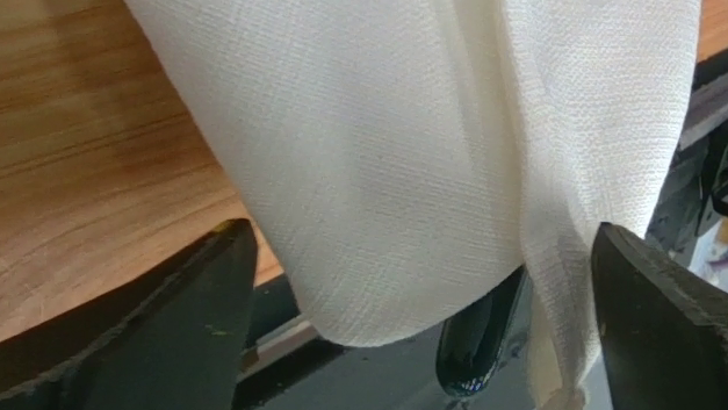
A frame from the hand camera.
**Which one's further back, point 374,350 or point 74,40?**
point 374,350

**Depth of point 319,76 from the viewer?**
0.131 m

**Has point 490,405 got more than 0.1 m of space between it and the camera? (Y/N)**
Y

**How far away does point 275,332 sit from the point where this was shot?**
0.222 m

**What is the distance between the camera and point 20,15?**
0.120 m

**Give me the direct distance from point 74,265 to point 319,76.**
0.062 m

